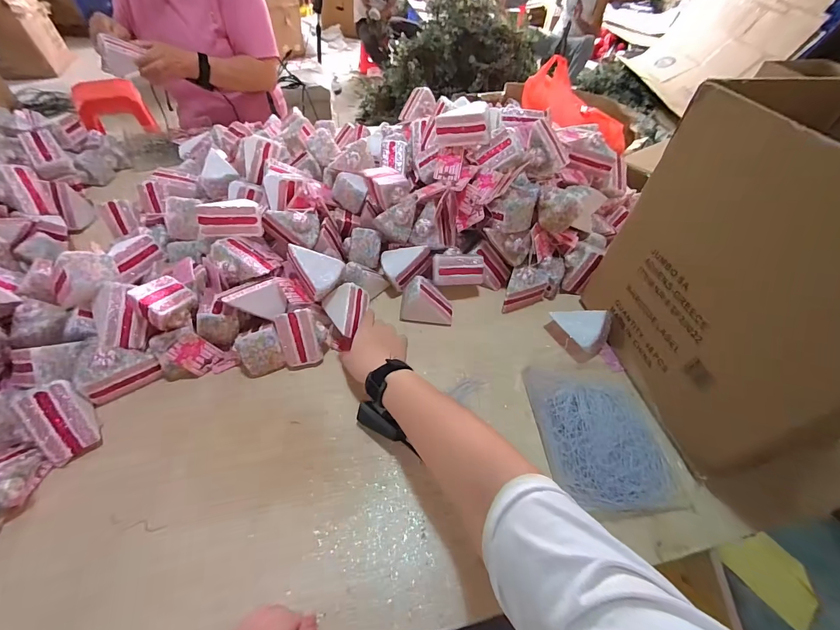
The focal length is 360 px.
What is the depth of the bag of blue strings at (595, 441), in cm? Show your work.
Edges: (585, 364), (631, 515)
Physical size ≈ 21.8 cm
Apparent size = √((631 − 585)² + (515 − 364)²) = 158 px
Distance from the camera = focal length × physical size / apparent size = 360 × 21.8 / 158 = 49.7 cm
